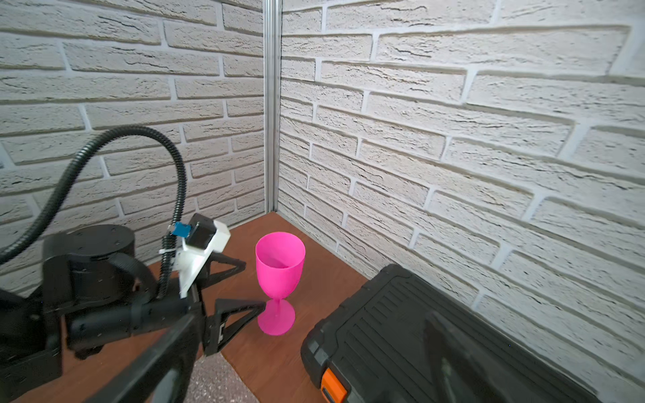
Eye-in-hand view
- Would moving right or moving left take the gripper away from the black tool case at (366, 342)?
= left
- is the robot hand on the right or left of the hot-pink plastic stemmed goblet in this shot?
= right
